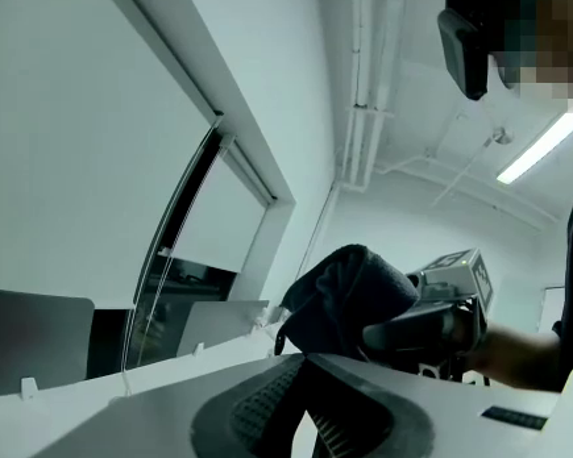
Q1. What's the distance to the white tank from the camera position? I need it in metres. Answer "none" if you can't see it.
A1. none

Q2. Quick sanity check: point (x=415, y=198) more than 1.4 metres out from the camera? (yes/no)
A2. yes

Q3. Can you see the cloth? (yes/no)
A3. yes

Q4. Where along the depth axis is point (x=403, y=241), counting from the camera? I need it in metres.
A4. 2.55

